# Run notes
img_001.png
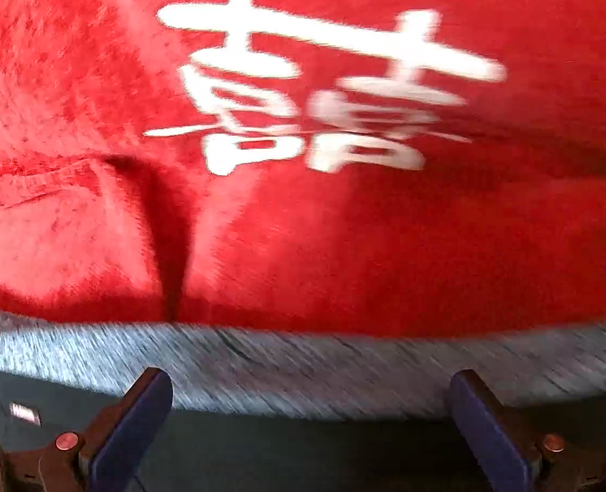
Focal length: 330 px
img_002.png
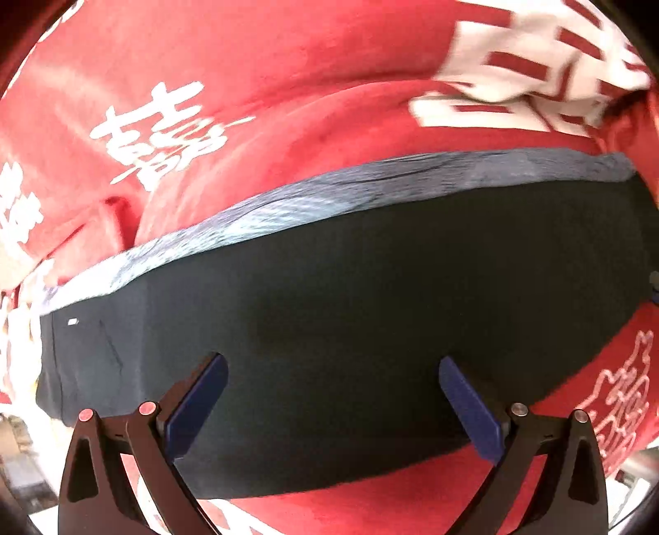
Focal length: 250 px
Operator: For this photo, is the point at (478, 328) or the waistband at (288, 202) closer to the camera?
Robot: The point at (478, 328).
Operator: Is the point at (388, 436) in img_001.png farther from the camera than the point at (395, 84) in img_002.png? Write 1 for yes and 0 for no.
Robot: 0
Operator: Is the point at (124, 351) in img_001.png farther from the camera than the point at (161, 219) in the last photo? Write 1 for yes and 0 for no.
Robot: 0
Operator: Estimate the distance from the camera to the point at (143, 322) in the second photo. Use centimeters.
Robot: 16.6 centimetres.
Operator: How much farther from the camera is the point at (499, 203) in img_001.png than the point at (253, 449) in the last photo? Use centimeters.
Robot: 3.0 centimetres.
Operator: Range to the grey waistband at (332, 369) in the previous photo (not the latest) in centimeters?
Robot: 12.7 centimetres.
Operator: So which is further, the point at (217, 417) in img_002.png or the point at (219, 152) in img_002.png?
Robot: The point at (219, 152) in img_002.png.
